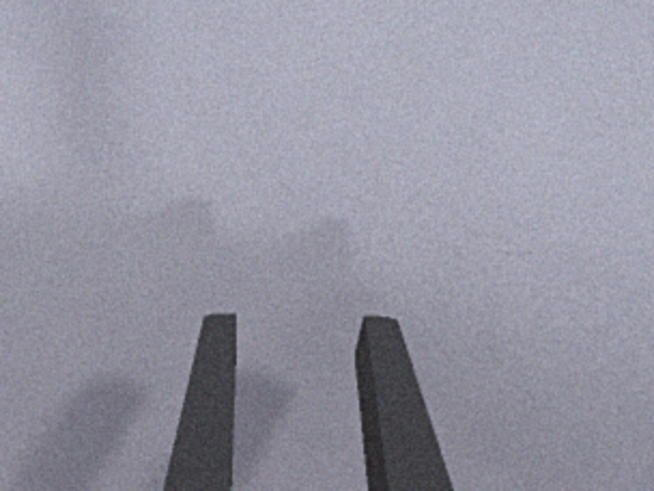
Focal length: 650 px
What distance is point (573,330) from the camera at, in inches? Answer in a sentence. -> The camera is separated from point (573,330) by 6.2 in.
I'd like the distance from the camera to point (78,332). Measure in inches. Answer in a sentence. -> From where the picture was taken, point (78,332) is about 6.6 in away.
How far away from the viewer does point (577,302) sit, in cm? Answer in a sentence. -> The camera sees point (577,302) at a depth of 15.5 cm.
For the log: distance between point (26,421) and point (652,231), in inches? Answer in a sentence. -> As the crow flies, point (26,421) to point (652,231) is 6.2 in.
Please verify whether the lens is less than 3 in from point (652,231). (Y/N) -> N
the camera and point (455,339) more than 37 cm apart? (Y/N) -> N
